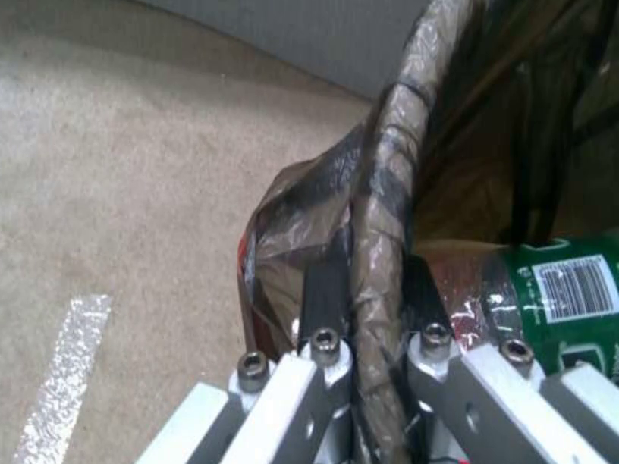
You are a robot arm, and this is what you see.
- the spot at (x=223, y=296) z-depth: 48.2 centimeters
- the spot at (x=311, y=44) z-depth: 61.6 centimeters
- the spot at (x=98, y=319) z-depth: 45.2 centimeters
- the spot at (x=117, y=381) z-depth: 42.6 centimeters
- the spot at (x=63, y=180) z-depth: 51.8 centimeters
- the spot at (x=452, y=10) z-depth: 13.9 centimeters
